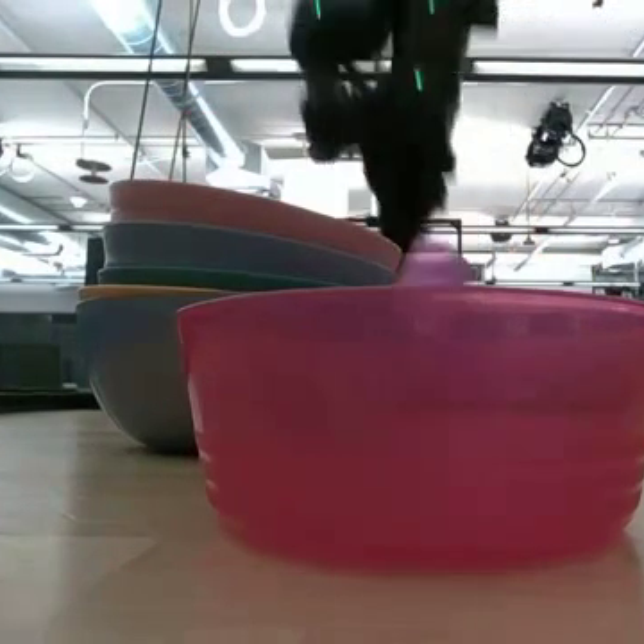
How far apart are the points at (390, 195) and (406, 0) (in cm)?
14.4
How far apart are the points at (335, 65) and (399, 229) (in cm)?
14.5
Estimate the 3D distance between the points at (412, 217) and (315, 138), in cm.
9.0
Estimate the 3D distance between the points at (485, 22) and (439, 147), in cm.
14.8
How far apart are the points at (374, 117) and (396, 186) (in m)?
0.081
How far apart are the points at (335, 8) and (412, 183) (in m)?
0.143
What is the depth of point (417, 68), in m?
0.411
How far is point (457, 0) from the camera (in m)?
0.419
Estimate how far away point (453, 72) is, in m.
0.420
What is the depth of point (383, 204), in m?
0.415
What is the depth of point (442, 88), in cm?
41.4
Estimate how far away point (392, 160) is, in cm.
40.1
